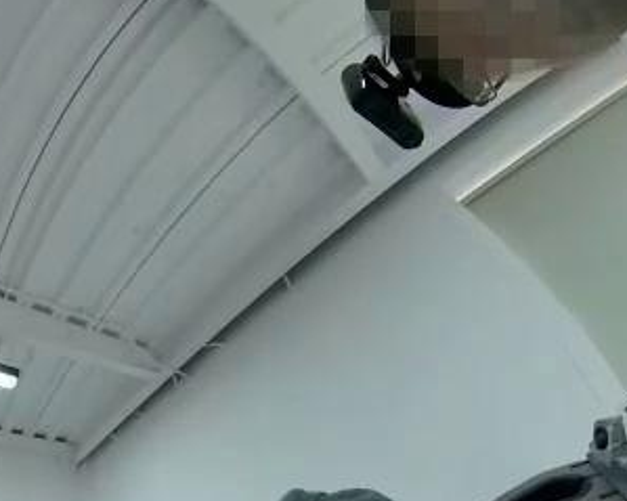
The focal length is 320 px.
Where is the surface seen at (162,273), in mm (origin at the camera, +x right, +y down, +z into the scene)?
(-859, 97, 1718)

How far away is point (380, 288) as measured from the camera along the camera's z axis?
1507 millimetres

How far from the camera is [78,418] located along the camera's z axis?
2148mm

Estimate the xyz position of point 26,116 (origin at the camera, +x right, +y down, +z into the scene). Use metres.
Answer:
(-1.118, -0.652, 1.045)

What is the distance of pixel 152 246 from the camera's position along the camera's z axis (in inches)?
63.26

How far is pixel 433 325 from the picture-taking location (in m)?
1.259

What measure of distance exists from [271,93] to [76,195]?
98.8 cm

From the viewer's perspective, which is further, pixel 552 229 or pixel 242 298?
pixel 242 298

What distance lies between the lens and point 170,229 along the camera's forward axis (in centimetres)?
159.5

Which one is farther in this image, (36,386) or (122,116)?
(36,386)

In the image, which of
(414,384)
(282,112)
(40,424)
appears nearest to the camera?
(414,384)

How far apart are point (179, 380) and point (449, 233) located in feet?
6.348

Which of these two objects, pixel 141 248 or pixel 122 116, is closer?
pixel 122 116

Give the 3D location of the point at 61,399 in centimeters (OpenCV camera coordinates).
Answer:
(-211.3, 109.8, 194.6)

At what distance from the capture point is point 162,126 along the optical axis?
4.347 feet

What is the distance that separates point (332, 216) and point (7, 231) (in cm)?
163.6

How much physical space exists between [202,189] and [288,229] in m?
0.509

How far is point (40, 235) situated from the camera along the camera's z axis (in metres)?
1.309

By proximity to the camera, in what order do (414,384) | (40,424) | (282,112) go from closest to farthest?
(414,384) → (282,112) → (40,424)

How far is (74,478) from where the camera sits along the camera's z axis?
6.774 ft

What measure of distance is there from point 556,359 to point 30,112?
86.11 inches

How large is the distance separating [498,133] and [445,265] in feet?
2.720

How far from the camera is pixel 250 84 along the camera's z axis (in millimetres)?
1371
